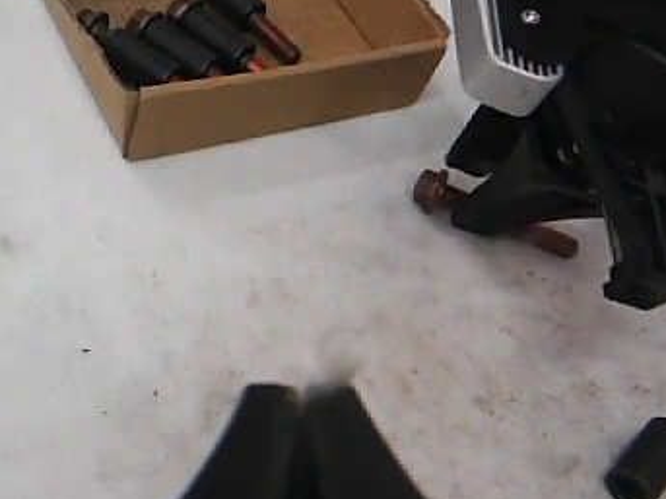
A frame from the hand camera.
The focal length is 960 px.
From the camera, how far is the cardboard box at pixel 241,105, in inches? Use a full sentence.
In this image, the depth of the cardboard box at pixel 241,105 is roughly 15.5 in.
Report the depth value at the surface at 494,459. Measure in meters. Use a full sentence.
Measured from the camera, the surface at 494,459 is 0.353 m away.
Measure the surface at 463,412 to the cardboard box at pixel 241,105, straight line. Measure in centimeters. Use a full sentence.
The cardboard box at pixel 241,105 lies at a distance from the surface at 463,412 of about 15.0 cm.
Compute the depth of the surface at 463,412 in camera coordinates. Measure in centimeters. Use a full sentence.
The camera sees the surface at 463,412 at a depth of 36.1 cm.
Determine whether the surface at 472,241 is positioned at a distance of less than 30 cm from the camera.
no
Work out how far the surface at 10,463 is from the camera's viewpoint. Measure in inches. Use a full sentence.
The z-distance from the camera to the surface at 10,463 is 11.8 in.
